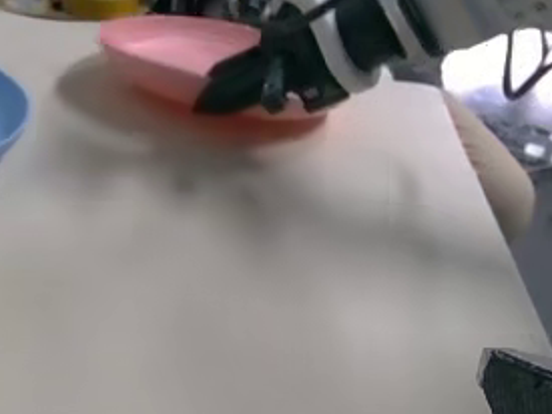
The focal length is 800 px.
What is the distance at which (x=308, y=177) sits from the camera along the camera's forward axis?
0.506 meters

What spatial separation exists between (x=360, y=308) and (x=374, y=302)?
0.036ft

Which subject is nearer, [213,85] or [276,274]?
[276,274]

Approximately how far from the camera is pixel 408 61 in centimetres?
44.6

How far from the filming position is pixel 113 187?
1.474 feet

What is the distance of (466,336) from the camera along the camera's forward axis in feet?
1.270

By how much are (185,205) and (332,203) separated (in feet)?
0.291

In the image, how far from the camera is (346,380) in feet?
1.113

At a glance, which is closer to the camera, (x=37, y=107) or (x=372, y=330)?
(x=372, y=330)

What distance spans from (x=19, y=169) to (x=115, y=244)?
92 millimetres

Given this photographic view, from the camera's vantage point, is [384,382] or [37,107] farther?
[37,107]

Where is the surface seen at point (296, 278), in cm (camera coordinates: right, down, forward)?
(0.9, 3.6, 40.3)

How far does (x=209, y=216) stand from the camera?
442 millimetres

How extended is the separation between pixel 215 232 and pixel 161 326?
91 mm

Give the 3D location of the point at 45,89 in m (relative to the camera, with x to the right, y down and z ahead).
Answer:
(-0.162, -0.083, 0.552)

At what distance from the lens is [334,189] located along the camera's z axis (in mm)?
499

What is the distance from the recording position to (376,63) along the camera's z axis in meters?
0.450

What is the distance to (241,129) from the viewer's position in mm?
549

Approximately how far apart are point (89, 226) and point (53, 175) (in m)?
0.056

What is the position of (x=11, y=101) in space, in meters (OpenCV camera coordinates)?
(-0.165, -0.067, 0.485)

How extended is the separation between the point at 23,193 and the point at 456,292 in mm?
235
